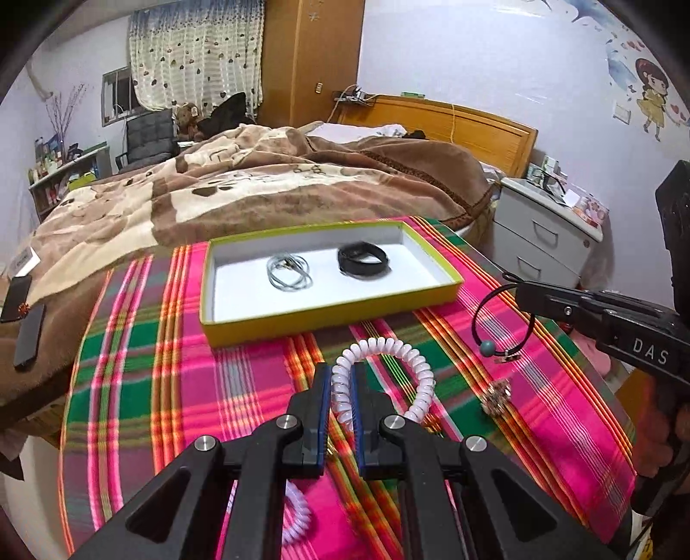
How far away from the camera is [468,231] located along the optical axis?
2.516 feet

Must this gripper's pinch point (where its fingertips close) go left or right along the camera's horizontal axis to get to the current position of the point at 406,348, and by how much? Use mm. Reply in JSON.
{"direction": "right", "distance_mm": 33}

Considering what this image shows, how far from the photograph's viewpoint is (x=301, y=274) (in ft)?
1.032

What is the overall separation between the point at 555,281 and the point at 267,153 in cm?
118.9

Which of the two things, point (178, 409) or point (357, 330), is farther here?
point (357, 330)

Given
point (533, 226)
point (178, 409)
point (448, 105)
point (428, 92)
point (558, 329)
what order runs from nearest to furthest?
point (178, 409) → point (558, 329) → point (533, 226) → point (448, 105) → point (428, 92)

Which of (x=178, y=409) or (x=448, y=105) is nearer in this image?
(x=178, y=409)

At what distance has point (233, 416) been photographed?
17.8 cm

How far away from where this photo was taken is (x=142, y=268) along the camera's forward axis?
0.996 feet

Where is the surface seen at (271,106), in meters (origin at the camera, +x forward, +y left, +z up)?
(1.736, 0.597, 1.653)

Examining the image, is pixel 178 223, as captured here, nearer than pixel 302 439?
No

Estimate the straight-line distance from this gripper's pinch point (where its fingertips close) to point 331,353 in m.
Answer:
0.106

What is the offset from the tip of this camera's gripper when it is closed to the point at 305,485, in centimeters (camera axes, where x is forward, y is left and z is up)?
(1.5, 2.5, -8.9)

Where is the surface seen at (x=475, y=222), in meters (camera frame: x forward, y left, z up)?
(0.776, -0.443, 0.263)

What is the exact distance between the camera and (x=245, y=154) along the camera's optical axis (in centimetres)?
91.6

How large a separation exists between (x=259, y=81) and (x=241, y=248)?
2475 mm

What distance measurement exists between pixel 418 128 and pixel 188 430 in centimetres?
168.2

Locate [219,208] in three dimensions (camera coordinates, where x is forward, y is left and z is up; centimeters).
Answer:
(58.2, 30.5, 23.2)

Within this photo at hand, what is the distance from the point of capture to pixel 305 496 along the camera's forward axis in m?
0.140

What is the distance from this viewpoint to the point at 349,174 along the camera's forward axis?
0.888 meters

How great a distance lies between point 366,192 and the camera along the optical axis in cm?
72.8

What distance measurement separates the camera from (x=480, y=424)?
0.611 feet

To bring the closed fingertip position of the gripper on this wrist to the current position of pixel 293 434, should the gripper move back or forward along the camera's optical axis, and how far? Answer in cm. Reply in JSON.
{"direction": "back", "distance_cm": 5.6}

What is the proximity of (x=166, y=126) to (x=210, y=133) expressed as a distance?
1.479ft

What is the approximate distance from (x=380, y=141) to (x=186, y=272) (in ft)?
3.312

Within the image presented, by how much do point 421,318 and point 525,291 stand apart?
0.483 feet

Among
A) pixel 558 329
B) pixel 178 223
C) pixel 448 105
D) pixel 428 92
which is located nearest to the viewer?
pixel 558 329
